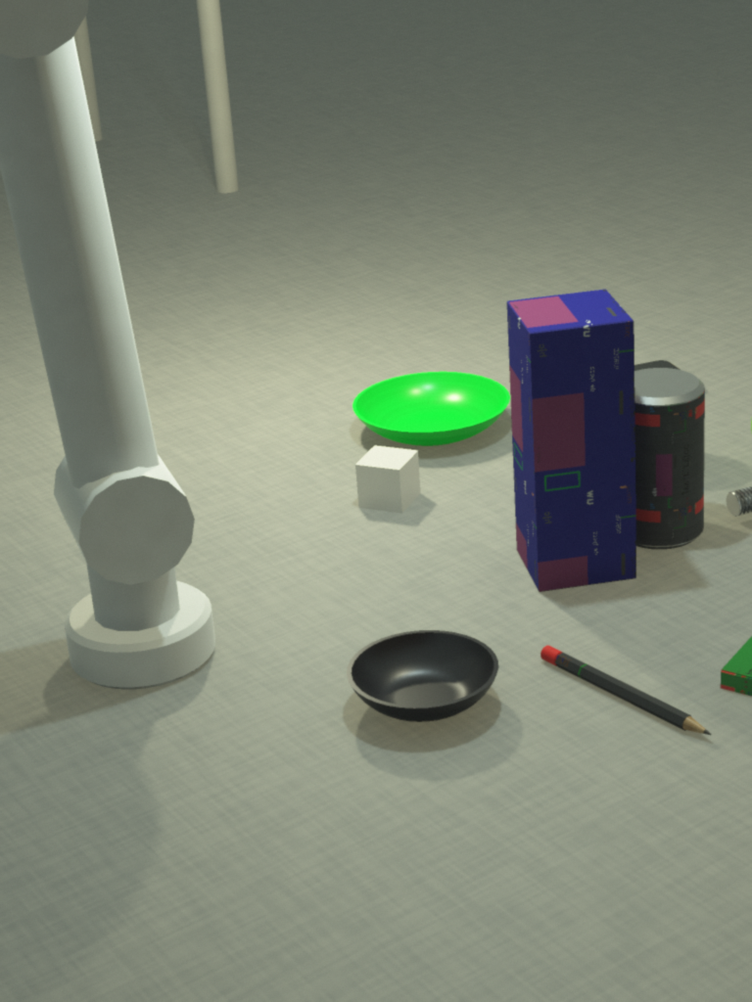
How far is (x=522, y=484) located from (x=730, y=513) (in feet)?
0.59

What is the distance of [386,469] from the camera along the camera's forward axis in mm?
1450

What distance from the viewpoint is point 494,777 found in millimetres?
1120

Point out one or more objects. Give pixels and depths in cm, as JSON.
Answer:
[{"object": "box", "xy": [573, 438], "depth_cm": 128.1}]

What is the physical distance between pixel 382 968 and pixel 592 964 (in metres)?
0.11

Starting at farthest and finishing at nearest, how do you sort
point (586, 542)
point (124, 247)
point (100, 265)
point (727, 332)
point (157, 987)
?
1. point (124, 247)
2. point (727, 332)
3. point (586, 542)
4. point (100, 265)
5. point (157, 987)

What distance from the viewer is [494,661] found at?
119.3 cm

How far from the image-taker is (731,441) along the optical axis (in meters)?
1.54

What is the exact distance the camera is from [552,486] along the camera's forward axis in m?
1.29

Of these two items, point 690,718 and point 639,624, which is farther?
point 639,624

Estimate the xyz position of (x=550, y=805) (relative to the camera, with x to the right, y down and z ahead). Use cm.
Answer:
(10.3, 18.0, 109.0)

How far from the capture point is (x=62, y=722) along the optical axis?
1.21 metres

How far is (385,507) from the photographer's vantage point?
4.808 feet

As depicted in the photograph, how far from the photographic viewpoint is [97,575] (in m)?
1.23

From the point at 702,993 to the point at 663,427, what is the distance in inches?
19.62

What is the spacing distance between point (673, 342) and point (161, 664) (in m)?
0.72

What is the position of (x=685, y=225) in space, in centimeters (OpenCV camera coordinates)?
(34.9, -31.1, 208.5)

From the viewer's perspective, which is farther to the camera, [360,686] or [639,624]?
[639,624]
